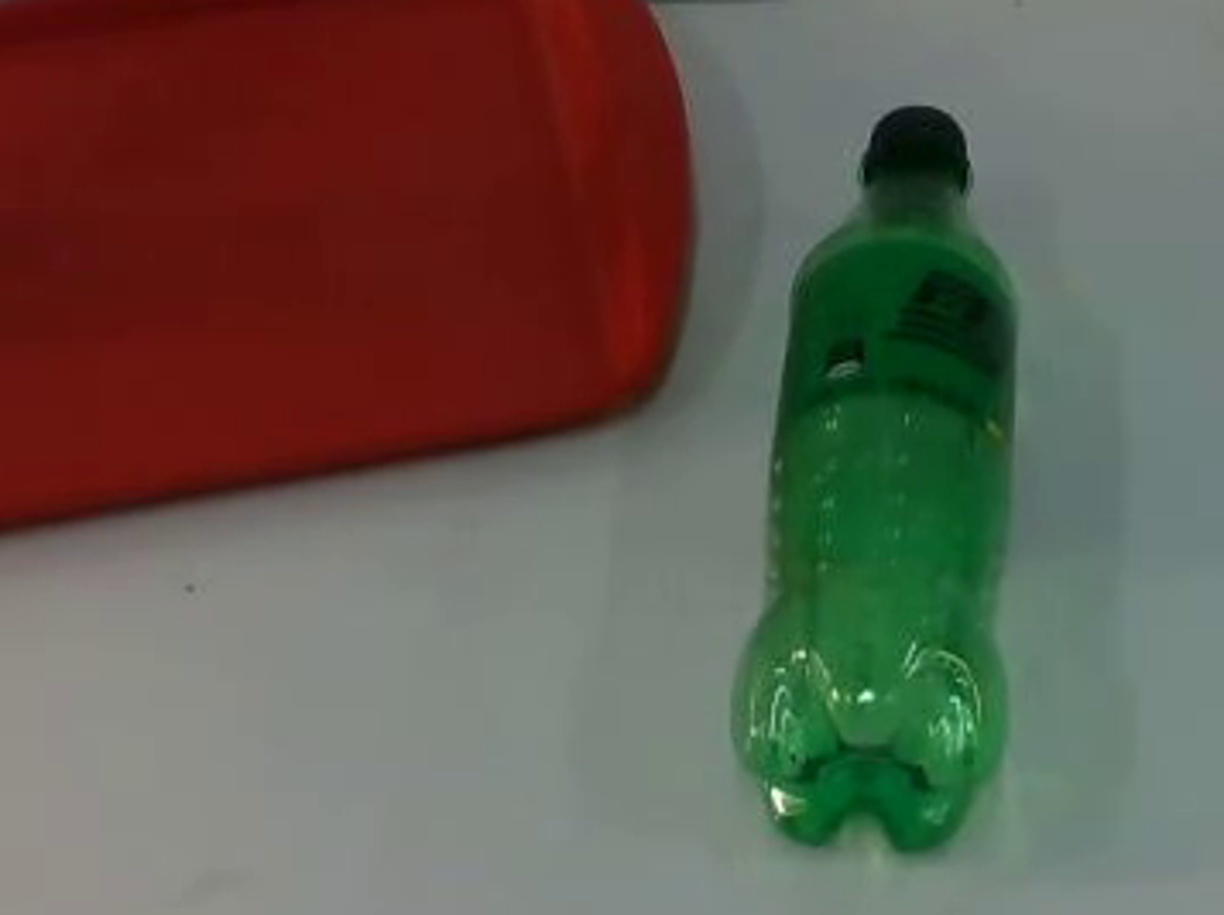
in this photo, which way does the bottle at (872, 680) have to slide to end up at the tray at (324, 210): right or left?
left
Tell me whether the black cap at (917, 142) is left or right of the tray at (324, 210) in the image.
right
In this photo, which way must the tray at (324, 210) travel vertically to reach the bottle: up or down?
down
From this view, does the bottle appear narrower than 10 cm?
yes
